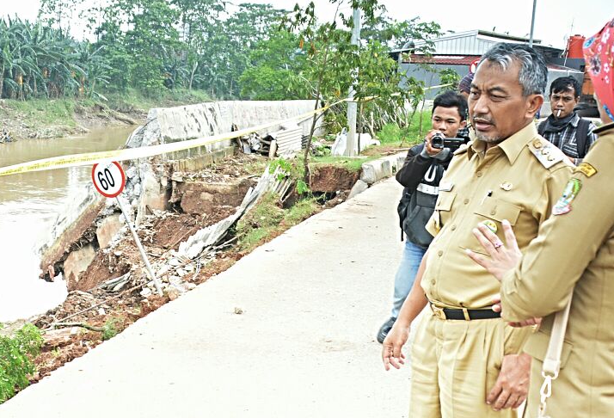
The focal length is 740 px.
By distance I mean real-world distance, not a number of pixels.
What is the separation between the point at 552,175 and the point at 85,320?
15.0 feet

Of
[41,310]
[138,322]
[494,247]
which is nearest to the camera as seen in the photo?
[494,247]

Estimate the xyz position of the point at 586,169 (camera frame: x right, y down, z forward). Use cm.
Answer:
(56, -8, 147)

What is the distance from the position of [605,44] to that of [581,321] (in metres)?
0.59

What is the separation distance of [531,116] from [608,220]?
2.79 ft

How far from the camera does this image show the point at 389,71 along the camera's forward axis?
41.2 feet

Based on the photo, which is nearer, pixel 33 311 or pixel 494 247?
pixel 494 247

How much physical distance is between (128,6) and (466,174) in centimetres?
6002

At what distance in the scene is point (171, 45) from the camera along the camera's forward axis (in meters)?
58.6

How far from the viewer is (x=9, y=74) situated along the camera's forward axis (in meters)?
41.7

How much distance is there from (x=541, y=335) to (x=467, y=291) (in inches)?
17.4

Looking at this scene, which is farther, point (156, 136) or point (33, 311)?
point (156, 136)

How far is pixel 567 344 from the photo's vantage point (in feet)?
5.15

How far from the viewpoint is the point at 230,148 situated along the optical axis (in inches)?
483

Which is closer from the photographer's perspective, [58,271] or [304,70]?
[58,271]

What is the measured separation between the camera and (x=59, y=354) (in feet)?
15.1

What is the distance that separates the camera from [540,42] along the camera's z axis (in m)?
35.1

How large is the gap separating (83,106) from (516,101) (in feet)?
157

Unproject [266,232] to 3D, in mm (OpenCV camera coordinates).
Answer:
(-449, 259, 8089)

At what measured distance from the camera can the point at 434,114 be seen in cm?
386

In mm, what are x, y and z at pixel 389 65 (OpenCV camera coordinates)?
(1375, -2376, 12260)

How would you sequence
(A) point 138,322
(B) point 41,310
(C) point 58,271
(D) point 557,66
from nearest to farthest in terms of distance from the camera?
(A) point 138,322, (B) point 41,310, (C) point 58,271, (D) point 557,66

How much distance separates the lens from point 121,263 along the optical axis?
26.2ft
